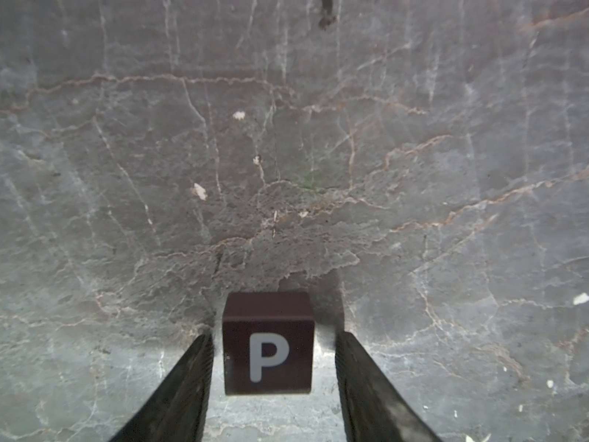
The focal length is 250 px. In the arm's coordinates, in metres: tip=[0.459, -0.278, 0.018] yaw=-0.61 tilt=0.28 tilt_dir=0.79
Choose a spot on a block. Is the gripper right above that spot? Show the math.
Block: pixel (268, 321)
Where the gripper would land: (274, 350)
Offset right in the picture ~ -0.003 m
Offset up in the picture ~ 0.021 m
Picture right, in the arm's axes = (cos(yaw), sin(yaw)) = (cos(-0.61), sin(-0.61)) = (0.820, -0.573)
Picture up, in the arm's axes = (-sin(yaw), cos(yaw)) = (0.573, 0.820)
Move = offset right * picture right + offset up * picture up = -0.003 * (0.820, -0.573) + 0.021 * (0.573, 0.820) = (0.010, 0.019) m
Target = tip + move = (0.459, -0.278) + (0.010, 0.019) = (0.469, -0.259) m
Length of the move = sqrt(0.010**2 + 0.019**2) = 0.021 m
Lined up (within 0.02 m)? 0.021 >= 0.02, so no
